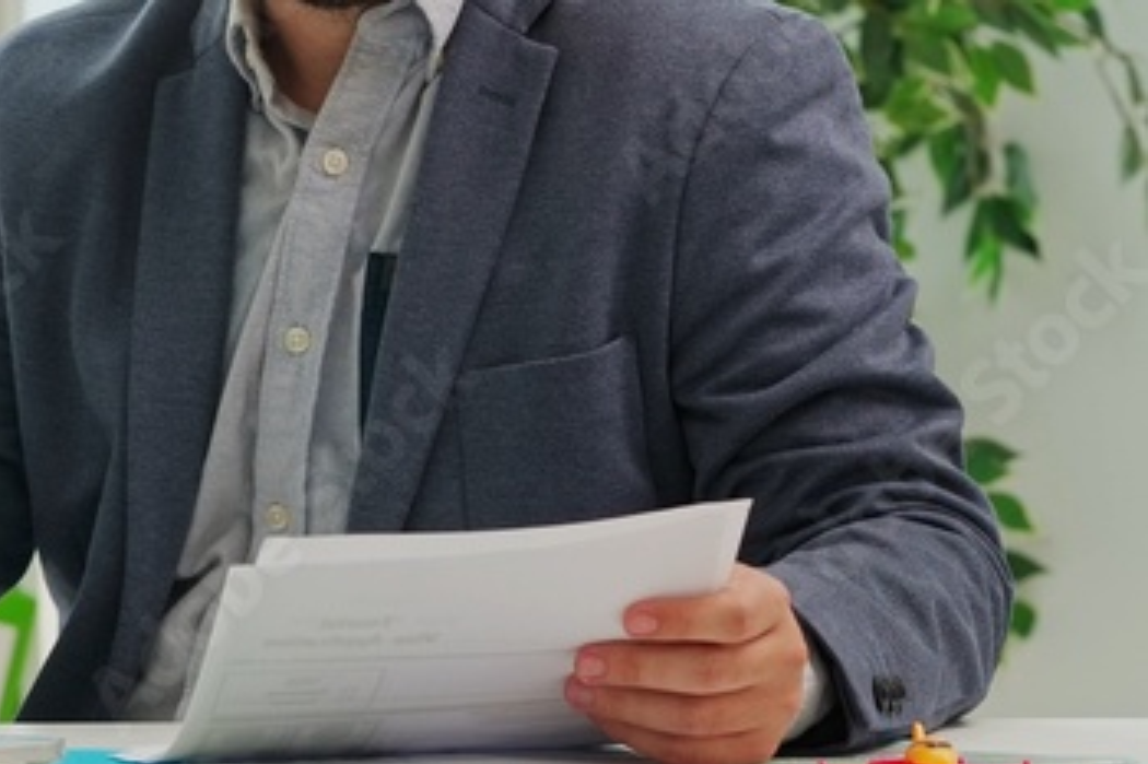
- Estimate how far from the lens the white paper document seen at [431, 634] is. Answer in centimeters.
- around 189.9 centimeters
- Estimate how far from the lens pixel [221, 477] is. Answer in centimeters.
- around 246.2 centimeters
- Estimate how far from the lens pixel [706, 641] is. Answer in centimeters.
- around 194.7 centimeters
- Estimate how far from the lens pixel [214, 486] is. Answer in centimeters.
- around 246.2 centimeters
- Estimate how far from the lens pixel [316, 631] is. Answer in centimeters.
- around 188.1 centimeters
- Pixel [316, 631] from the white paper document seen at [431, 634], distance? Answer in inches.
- around 2.1 inches
